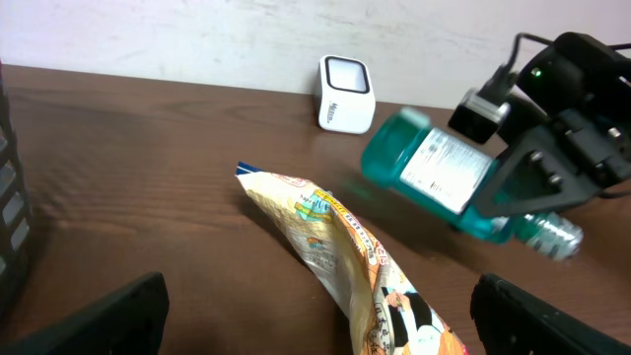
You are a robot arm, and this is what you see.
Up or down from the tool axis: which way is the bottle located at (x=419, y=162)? down
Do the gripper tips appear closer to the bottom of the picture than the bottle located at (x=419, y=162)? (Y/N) Y
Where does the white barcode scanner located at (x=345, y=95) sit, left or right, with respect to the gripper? right
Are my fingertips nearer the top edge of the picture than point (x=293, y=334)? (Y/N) Y
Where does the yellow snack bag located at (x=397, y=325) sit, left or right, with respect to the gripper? right
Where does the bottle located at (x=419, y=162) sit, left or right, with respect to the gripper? right
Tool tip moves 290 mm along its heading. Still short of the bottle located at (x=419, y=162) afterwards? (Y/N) N
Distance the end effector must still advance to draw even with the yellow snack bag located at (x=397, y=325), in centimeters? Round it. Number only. 4
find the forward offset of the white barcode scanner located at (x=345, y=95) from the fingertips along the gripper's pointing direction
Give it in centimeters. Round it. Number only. 43
